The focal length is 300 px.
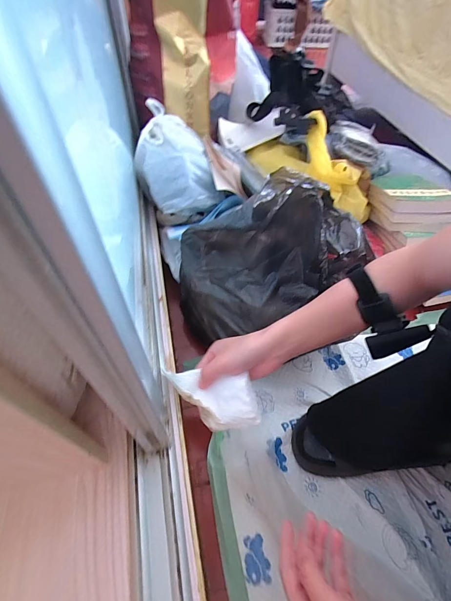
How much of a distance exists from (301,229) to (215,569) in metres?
0.480

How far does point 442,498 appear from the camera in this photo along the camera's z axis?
1.487ft

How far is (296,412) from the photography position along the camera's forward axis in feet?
1.734

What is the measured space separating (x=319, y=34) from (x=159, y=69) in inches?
84.14

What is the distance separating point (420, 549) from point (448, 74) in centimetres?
110.1

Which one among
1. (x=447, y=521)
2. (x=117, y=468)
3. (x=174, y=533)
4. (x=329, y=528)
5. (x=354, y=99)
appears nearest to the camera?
(x=329, y=528)

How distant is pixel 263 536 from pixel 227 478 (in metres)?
0.085

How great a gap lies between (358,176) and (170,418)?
602 millimetres

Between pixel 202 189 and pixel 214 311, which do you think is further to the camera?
pixel 202 189

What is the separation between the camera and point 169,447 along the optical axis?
39.8cm

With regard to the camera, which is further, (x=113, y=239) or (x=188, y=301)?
(x=113, y=239)

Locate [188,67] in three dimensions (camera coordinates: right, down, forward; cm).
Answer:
(-7.9, -49.5, 64.8)

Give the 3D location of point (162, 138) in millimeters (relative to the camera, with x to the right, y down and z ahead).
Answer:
(-130, -336, 633)

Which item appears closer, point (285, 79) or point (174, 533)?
point (174, 533)

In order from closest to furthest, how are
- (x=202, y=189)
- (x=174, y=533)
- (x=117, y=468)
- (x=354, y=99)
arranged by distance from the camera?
(x=174, y=533) < (x=117, y=468) < (x=202, y=189) < (x=354, y=99)

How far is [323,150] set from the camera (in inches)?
24.27

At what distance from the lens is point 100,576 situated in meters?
0.331

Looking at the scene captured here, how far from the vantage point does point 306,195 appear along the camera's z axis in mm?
384

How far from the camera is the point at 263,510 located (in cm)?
43.4

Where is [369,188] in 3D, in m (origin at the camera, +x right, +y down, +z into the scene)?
(0.342, -0.267, 0.724)

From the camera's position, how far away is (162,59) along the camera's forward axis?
0.636m

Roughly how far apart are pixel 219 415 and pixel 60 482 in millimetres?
210

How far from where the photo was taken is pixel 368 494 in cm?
45.1
